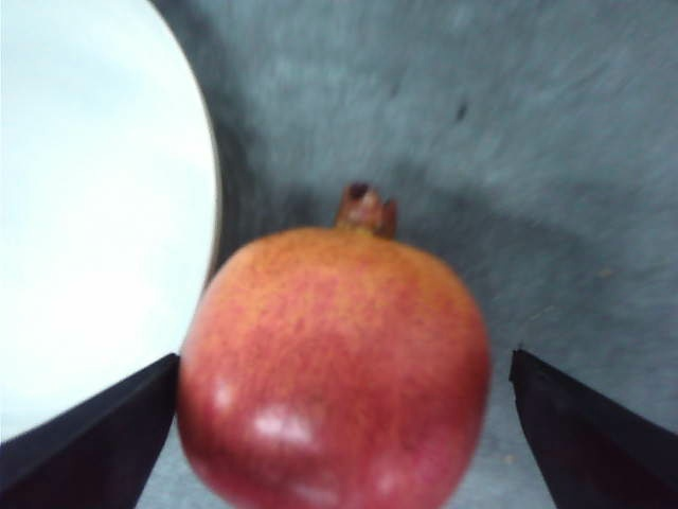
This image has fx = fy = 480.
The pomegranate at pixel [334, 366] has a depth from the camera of 9.0 cm.
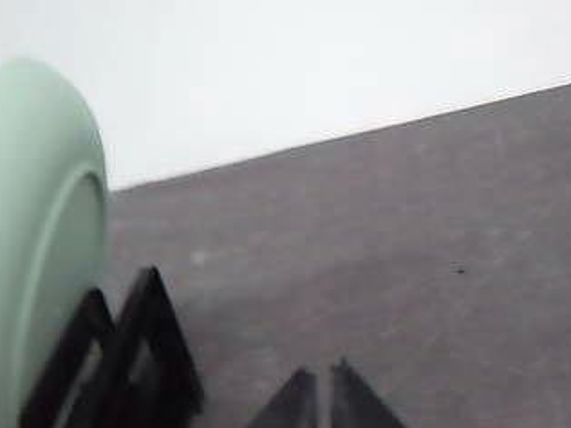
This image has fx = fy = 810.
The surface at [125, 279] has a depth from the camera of 57.6 cm.
